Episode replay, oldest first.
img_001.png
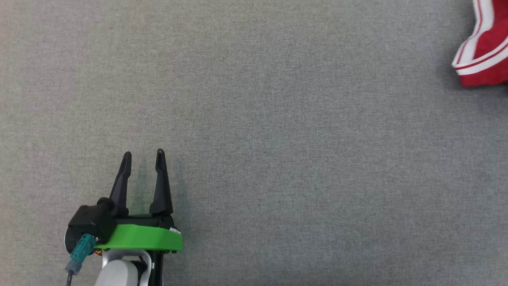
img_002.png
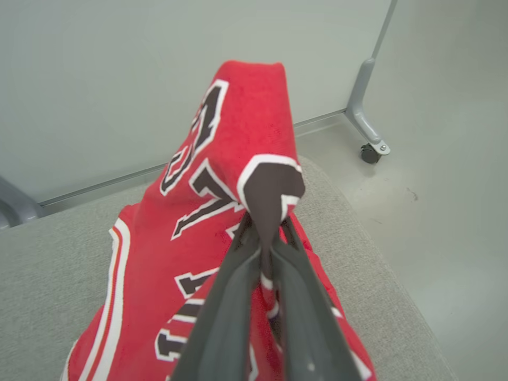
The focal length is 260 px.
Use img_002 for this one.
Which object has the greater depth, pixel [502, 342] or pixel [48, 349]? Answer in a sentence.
I think pixel [502, 342].

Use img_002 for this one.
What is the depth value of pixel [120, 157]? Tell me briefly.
Approximately 649 mm.

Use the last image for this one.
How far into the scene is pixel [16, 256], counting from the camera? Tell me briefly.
Depth: 276 mm.

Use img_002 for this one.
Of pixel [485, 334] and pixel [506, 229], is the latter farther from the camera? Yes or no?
yes

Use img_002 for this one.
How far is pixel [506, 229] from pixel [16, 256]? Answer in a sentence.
It comes to 984 mm.

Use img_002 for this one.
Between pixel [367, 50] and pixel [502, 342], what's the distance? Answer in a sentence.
That's roughly 719 mm.

